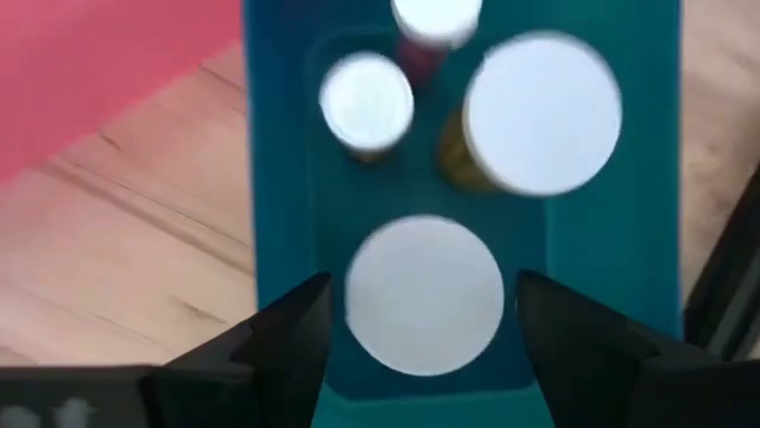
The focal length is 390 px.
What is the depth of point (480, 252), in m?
0.110
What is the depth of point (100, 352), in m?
0.171
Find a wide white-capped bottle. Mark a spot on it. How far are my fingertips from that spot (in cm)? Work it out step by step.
Where the fingertips would meet: at (417, 281), depth: about 10.9 cm
Wide white-capped bottle: at (424, 293), depth: about 10.9 cm
Ahead = object depth - fingertip depth = 10.9 - 10.9 = 0.0 cm
Right of the fingertips: about 0.2 cm
Down from the fingertips: about 0.3 cm
Distance = sqrt(ahead^2 + right^2 + down^2) = sqrt(0.0^2 + 0.2^2 + 0.3^2) = 0.4 cm
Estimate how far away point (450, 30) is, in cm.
11.8
